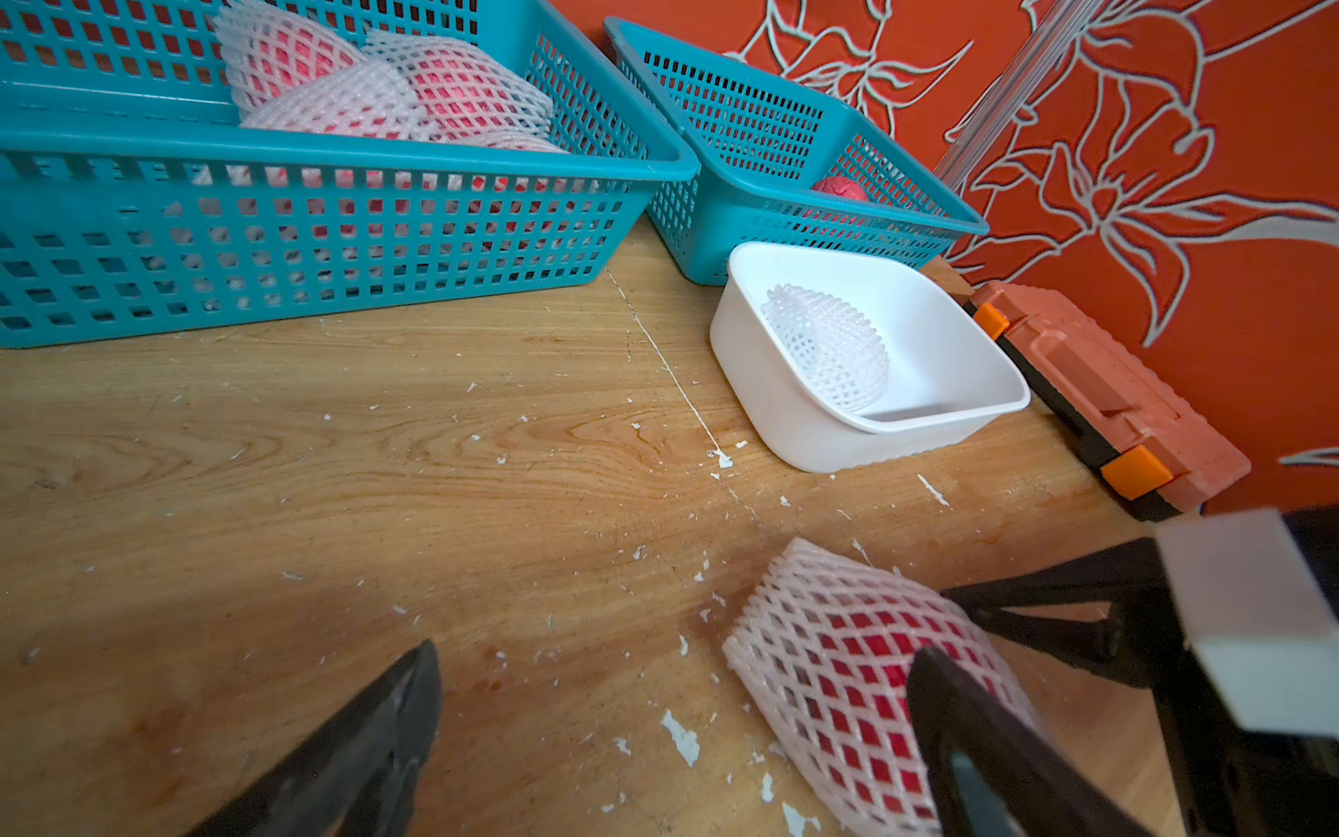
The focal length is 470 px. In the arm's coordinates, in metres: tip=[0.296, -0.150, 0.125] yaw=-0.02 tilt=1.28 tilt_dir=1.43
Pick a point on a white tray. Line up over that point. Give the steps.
White tray: pixel (955, 381)
Spot straight below the gripper: (569, 773)
Offset right in the image: about 0.294 m
Offset up in the image: about 0.273 m
Image right, in the arm's axes = (cos(yaw), sin(yaw)) = (cos(-0.02), sin(-0.02)) = (1.000, -0.020)
Image up, in the arm's axes = (-sin(yaw), cos(yaw)) = (0.020, 1.000)
Move = offset right * image right + offset up * image up = 0.294 * (1.000, -0.020) + 0.273 * (0.020, 1.000) = (0.299, 0.267) m
Goal = tip + move = (0.296, -0.150) + (0.299, 0.267) = (0.595, 0.117) m
Distance to move = sqrt(0.299^2 + 0.267^2) = 0.401 m
Lined up before moving (within 0.02 m)? 0.401 >= 0.02, so no
